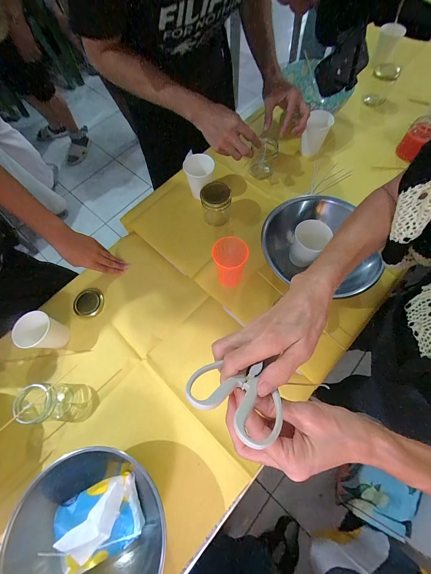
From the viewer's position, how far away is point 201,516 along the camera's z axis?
418 millimetres

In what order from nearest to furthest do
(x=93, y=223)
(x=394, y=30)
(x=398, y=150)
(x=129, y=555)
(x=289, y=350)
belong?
(x=289, y=350), (x=129, y=555), (x=398, y=150), (x=394, y=30), (x=93, y=223)

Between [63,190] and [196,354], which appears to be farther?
[63,190]

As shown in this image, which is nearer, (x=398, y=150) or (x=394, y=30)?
(x=398, y=150)

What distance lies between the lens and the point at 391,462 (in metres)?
0.208

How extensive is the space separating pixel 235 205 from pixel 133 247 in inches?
11.28

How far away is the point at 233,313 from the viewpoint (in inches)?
20.76

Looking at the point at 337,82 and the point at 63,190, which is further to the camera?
the point at 63,190

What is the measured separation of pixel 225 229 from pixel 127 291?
0.284m

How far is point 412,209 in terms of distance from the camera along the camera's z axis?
0.265m

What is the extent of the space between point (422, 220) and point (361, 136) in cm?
61.4

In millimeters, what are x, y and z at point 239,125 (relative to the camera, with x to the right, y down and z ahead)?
(49, -337, 501)

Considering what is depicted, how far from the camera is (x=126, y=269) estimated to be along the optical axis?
0.612m

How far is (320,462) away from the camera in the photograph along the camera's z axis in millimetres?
202

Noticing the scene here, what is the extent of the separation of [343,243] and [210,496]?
1.575ft

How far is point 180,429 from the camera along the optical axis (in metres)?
0.477

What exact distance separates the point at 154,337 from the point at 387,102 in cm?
100.0

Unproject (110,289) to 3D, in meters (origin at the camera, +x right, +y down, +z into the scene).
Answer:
(-0.260, 0.005, 0.597)

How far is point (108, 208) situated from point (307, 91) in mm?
1186

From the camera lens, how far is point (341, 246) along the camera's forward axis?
287 mm

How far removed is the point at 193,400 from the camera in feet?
0.671

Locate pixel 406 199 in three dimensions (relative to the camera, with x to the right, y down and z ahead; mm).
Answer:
(209, -96, 263)

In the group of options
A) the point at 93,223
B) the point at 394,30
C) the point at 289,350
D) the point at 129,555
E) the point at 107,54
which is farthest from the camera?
the point at 93,223
